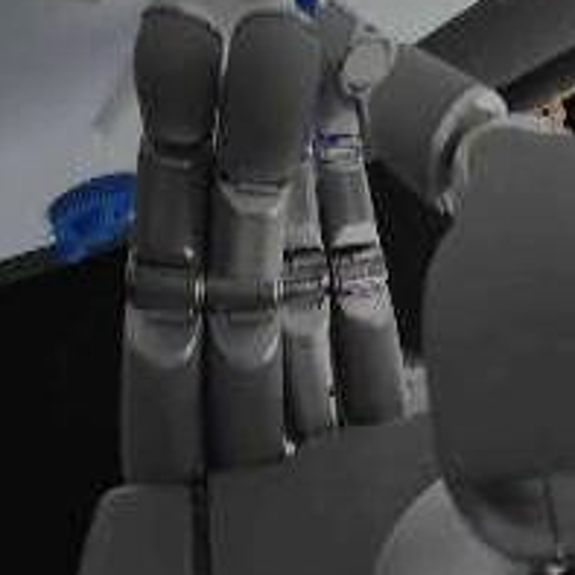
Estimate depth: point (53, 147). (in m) Roughly 0.163m.
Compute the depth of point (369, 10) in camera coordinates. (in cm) Roughly 15.6cm.
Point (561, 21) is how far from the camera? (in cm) Roughly 28.4cm.
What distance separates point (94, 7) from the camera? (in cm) Roughly 9.9cm.
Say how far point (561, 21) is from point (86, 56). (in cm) Roughly 40.9cm.
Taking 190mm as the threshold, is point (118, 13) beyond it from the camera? No.
